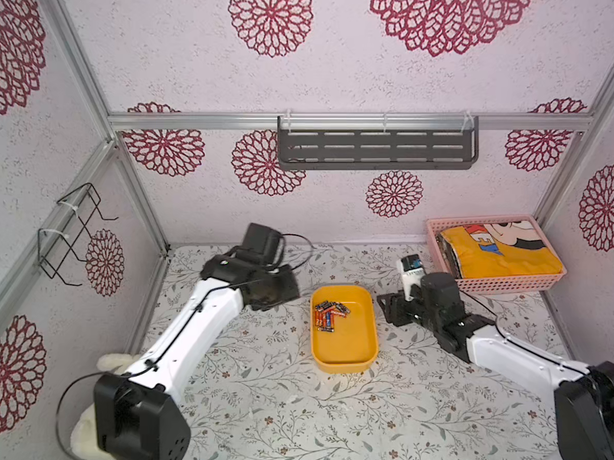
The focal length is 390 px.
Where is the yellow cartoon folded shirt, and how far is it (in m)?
(496, 250), 1.122 m
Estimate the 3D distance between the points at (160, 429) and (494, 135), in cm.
101.6
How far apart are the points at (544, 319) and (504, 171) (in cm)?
43.1
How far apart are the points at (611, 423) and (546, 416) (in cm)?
45.1
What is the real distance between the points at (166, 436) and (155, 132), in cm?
81.7
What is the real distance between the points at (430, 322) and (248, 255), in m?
0.364
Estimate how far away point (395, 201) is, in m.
1.176
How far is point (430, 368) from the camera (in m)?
0.970
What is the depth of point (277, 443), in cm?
85.3
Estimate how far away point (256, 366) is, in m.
0.975
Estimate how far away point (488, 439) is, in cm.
85.8
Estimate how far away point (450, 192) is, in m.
1.154
